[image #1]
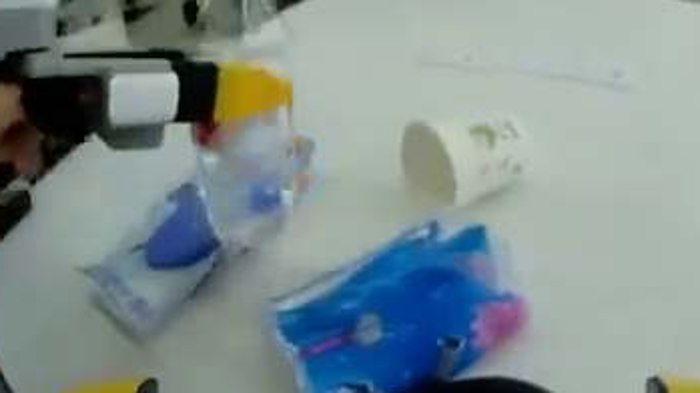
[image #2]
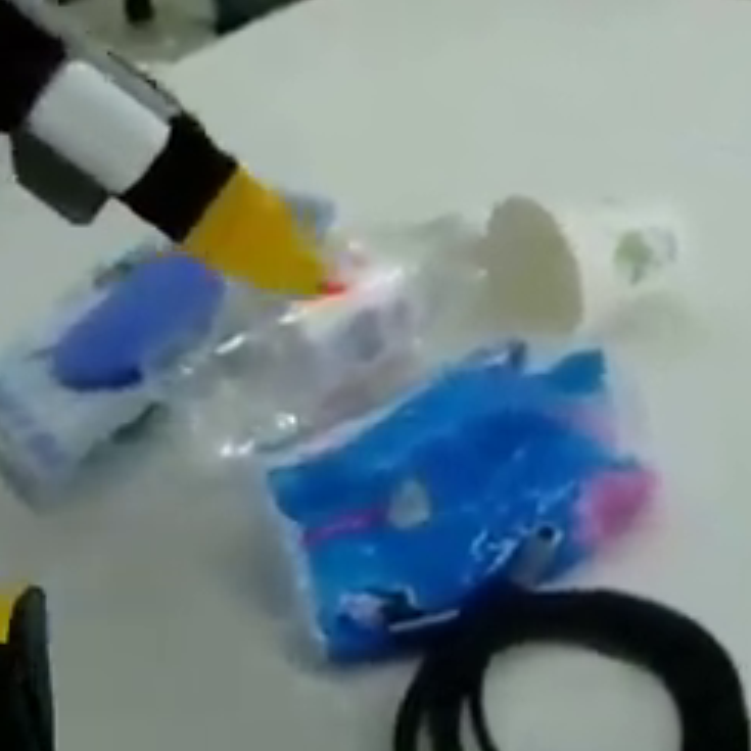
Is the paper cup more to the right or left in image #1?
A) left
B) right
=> B) right
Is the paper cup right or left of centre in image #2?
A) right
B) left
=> A) right
